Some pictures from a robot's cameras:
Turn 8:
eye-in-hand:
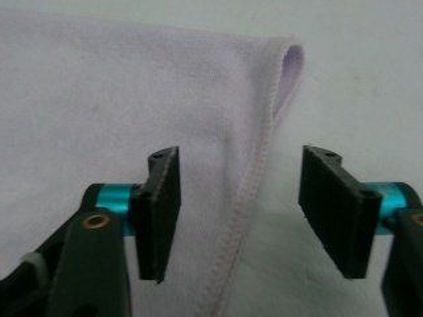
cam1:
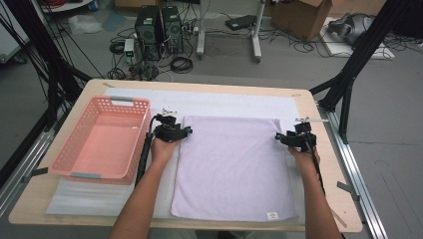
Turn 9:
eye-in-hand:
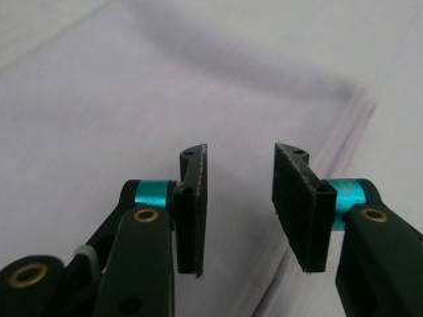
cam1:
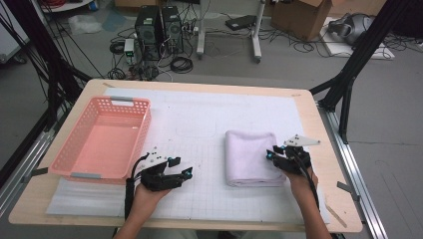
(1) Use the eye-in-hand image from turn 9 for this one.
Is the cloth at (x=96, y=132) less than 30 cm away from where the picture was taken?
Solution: yes
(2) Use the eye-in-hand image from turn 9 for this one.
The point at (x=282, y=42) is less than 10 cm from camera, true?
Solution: no
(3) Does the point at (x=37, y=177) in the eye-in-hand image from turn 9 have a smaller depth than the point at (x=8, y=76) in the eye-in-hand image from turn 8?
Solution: yes
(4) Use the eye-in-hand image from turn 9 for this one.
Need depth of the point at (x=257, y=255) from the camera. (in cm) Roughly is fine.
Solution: about 13 cm
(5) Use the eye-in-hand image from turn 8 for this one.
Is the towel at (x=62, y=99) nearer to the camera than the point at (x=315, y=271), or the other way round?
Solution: the point at (x=315, y=271)
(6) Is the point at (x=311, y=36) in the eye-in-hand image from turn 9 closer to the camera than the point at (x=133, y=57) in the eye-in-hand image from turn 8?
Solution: no
